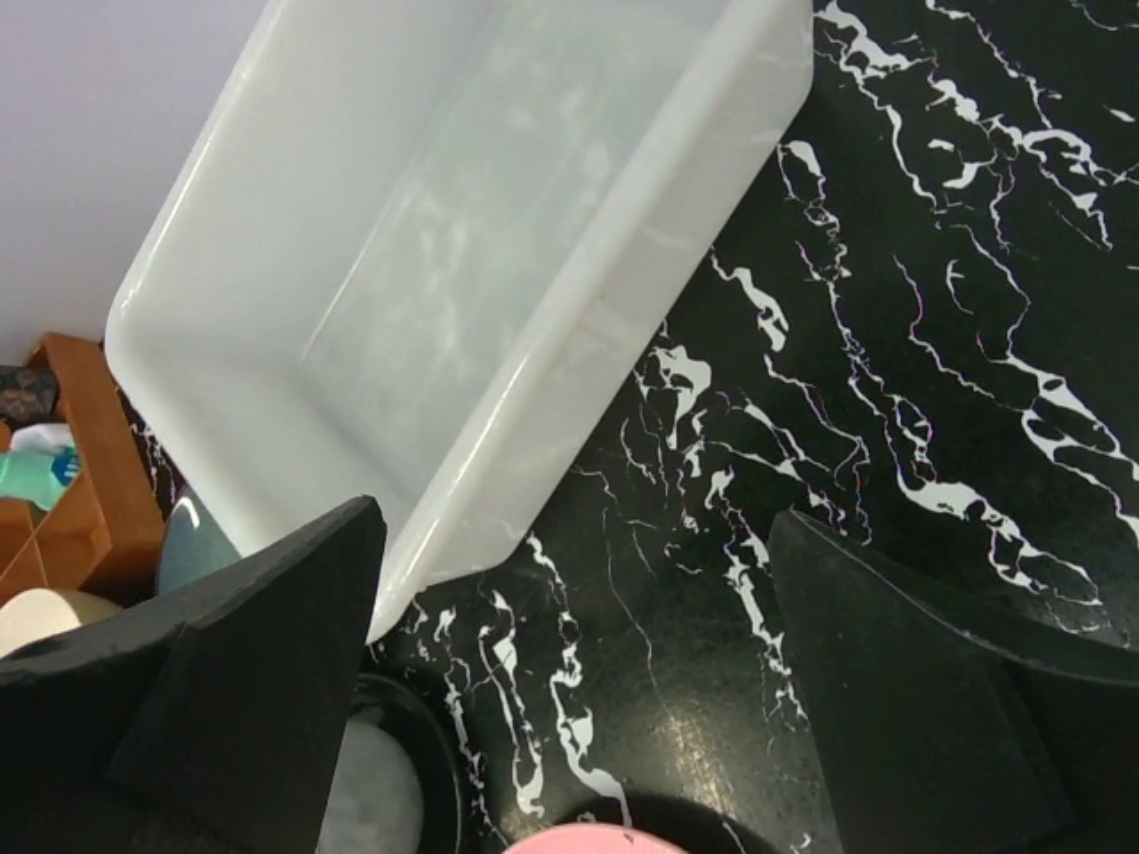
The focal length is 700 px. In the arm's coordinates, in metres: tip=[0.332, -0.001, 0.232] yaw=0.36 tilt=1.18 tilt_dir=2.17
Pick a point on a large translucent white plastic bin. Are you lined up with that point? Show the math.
Large translucent white plastic bin: pixel (440, 212)
Where the gripper would land if lowered vertically: (799, 568)
Gap right in the image ≈ -0.219 m
Gap up in the image ≈ 0.250 m
Image right, in the arm's axes = (cos(yaw), sin(yaw)) = (cos(0.36), sin(0.36)) = (0.936, 0.352)
Image up, in the arm's axes = (-sin(yaw), cos(yaw)) = (-0.352, 0.936)
Move = gap right × image right + gap up × image up = -0.219 × (0.936, 0.352) + 0.250 × (-0.352, 0.936) = (-0.293, 0.157) m
New position = tip + move = (0.332, -0.001) + (-0.293, 0.157) = (0.039, 0.156) m
Length of the move = √((-0.293)² + 0.157²) = 0.332 m
Lined up (within 0.02 m)? 0.332 ≥ 0.02, so no
